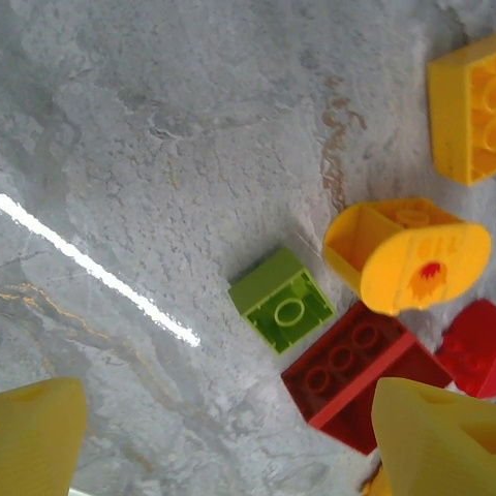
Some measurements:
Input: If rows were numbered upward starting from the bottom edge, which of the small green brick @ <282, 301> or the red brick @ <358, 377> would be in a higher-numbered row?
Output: the small green brick
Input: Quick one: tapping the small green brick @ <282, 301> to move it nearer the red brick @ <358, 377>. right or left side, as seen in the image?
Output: left
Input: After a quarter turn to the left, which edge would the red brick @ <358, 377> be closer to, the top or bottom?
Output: top
